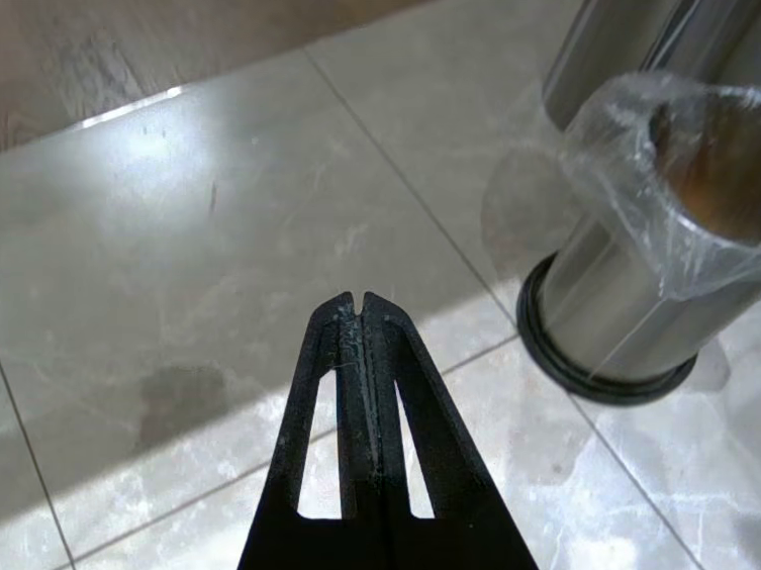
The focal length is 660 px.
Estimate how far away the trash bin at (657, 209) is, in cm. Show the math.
Physical size ≈ 26.3 cm
Opposite edges: (590, 99), (728, 324)
Size in the image = sqrt((728 - 590)^2 + (324 - 99)^2) = 264 px
Depth = focal length * physical size / size in the image = 660 * 26.3 / 264 = 65.8 cm
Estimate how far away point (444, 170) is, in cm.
98.5
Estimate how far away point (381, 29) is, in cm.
112.7
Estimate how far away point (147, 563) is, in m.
0.713
